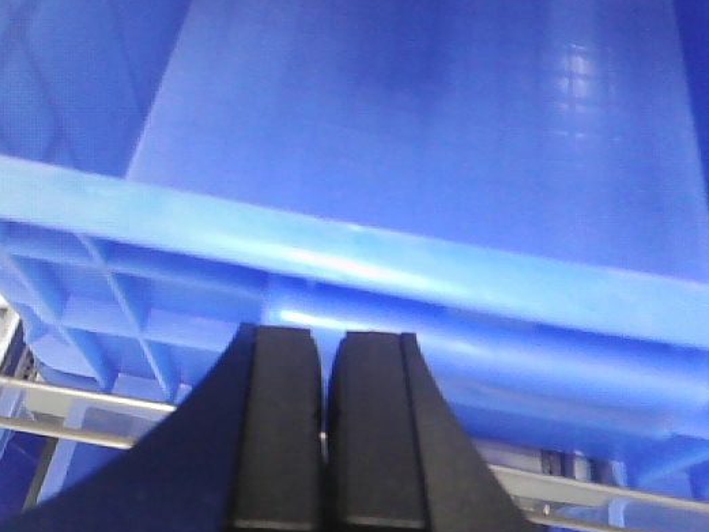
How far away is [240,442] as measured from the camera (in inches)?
3.42

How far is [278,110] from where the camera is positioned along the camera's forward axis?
0.360 meters

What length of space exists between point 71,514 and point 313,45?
14.08 inches

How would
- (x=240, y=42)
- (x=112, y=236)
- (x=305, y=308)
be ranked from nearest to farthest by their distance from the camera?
1. (x=112, y=236)
2. (x=305, y=308)
3. (x=240, y=42)

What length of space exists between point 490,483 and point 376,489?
0.55 inches

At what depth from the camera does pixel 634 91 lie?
0.424 metres

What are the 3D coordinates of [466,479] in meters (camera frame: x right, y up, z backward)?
(0.013, -0.026, -0.085)

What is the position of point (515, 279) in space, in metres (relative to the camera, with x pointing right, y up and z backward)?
(0.034, -0.003, -0.147)

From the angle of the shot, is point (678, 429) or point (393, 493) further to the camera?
point (678, 429)

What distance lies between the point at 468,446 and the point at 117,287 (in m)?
0.121

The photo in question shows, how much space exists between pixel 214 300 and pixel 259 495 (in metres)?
0.121

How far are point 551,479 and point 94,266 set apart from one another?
231 mm

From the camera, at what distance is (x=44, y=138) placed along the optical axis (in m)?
0.229

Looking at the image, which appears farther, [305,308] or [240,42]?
[240,42]

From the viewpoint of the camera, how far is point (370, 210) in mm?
343

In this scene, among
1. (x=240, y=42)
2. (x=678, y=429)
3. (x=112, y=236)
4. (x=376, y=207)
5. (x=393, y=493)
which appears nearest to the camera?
(x=393, y=493)

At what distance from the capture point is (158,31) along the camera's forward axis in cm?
33.7

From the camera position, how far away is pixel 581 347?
0.164m

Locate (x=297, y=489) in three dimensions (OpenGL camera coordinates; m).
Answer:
(-0.007, -0.026, -0.081)

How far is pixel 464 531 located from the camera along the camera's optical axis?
75mm

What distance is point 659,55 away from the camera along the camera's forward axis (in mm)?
443

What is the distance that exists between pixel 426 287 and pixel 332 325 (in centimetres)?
3.0

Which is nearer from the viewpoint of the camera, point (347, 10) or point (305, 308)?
point (305, 308)
